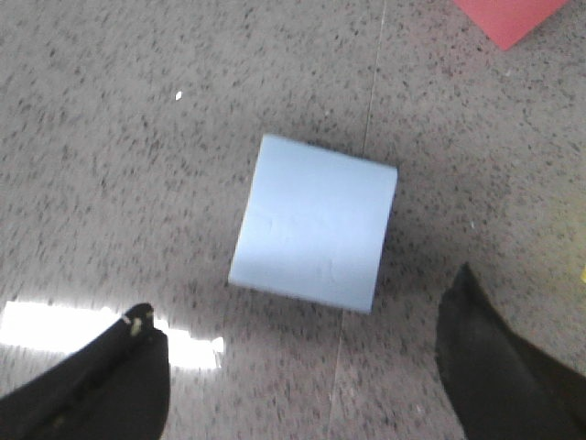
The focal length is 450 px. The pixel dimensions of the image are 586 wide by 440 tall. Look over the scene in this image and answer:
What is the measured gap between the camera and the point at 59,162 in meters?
0.233

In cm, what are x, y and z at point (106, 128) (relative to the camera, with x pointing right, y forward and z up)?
(-9.6, 23.7, 4.2)

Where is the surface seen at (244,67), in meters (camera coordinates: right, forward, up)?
(-0.025, 0.249, 0.078)

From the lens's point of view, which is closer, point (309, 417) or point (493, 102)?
point (309, 417)

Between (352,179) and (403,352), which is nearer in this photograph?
(352,179)

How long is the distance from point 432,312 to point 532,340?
5.7cm

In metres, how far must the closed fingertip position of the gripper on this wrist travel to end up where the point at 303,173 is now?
0.084

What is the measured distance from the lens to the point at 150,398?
0.104 m

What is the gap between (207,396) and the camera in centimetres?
22.9

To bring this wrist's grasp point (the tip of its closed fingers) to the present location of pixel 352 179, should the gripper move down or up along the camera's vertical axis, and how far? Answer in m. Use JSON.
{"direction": "up", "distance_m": 0.044}

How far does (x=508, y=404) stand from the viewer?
0.081 meters

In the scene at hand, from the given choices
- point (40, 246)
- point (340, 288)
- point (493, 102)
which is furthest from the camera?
point (493, 102)

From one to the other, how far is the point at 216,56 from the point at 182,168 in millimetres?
65

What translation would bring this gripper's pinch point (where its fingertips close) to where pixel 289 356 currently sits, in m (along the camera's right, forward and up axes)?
(-0.003, 0.118, -0.044)

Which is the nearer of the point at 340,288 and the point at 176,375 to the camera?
the point at 340,288

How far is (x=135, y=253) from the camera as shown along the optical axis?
23.2 centimetres

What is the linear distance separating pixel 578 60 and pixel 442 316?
23.7 cm

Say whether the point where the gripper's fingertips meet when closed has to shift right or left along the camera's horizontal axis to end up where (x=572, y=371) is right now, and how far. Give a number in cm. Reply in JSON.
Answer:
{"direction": "right", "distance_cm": 4.6}

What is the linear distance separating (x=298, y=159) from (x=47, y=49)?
155 millimetres

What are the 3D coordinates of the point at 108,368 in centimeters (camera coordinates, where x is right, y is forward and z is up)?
(-3.4, 8.5, -3.0)

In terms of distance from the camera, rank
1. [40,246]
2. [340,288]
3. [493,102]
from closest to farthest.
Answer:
[340,288] < [40,246] < [493,102]

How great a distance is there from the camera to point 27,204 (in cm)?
22.9

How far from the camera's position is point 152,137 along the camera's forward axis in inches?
9.42

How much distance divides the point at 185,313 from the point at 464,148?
17.7cm

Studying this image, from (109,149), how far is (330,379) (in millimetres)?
166

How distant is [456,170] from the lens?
0.833ft

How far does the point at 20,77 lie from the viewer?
23.6 centimetres
